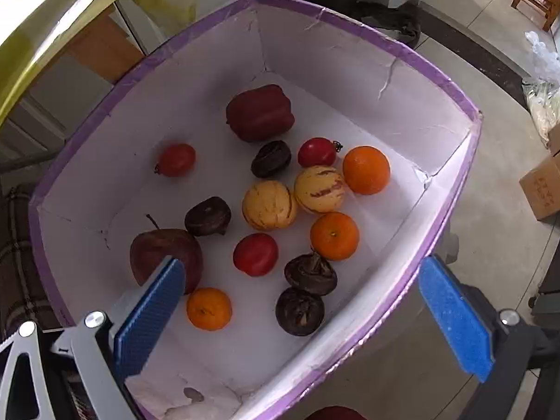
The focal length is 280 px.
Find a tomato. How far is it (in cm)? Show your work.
Pixel: (256, 253)
Edge pixels: (246, 273), (266, 233)
Apparent size = √((266 - 246)² + (273 - 233)²) = 45 px
Actual size ≈ 3.6 cm
Depth = focal length × actual size / apparent size = 280 × 3.6 / 45 = 22.4 cm
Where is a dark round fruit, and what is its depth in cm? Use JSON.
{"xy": [299, 311], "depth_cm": 19.4}
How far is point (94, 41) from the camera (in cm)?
13.8
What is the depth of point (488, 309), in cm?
6.5
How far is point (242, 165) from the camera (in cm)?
26.7
